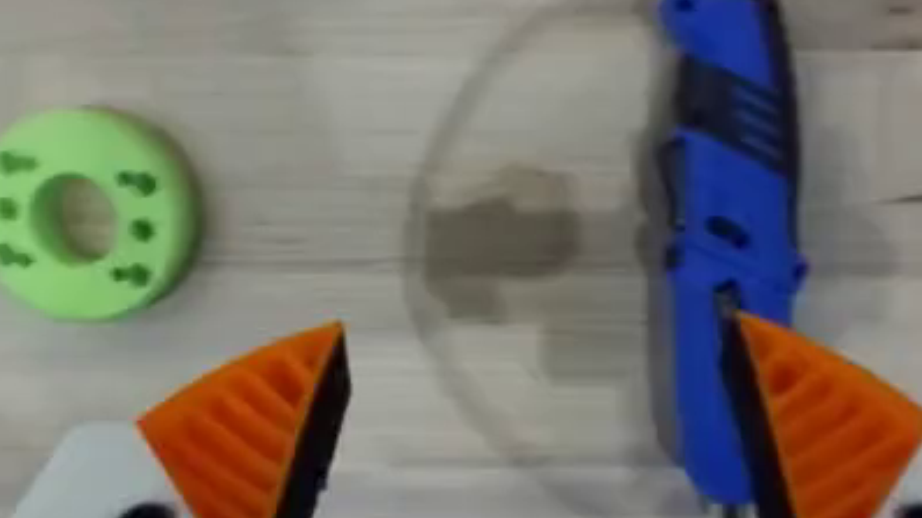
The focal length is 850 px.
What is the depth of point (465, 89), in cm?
35.6
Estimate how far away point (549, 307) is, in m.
0.373
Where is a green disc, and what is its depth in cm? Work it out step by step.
Pixel: (63, 145)
Opposite edges: (84, 108), (84, 319)
Span in the image = 319 - 108 = 211 px
Real span ≈ 8.9 cm
Depth = focal length · real span / span in the image = 850 · 8.9 / 211 = 35.9 cm
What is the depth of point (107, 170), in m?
0.350
